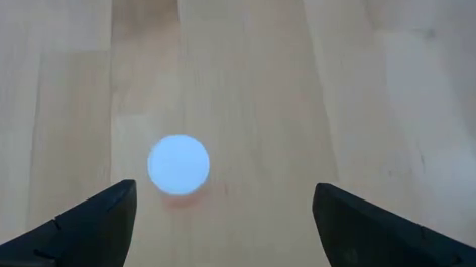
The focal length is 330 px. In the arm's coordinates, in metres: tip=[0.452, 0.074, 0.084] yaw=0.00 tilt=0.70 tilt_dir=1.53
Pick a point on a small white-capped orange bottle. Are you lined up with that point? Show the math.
Small white-capped orange bottle: at (179, 166)
Spot straight below the gripper: (209, 224)
Gap right in the picture ≈ -0.017 m
Gap up in the picture ≈ 0.017 m
Picture right, in the arm's axes = (cos(yaw), sin(yaw)) = (cos(0.00), sin(0.00)) = (1.000, 0.000)
Picture up, in the arm's axes = (-sin(yaw), cos(yaw)) = (0.000, 1.000)
Move = gap right × picture right + gap up × picture up = -0.017 × (1.000, 0.000) + 0.017 × (0.000, 1.000) = (-0.017, 0.017) m
New position = tip + move = (0.452, 0.074) + (-0.017, 0.017) = (0.435, 0.091) m
Distance to move = √((-0.017)² + 0.017²) = 0.024 m
Lined up (within 0.02 m)? 0.024 ≥ 0.02, so no
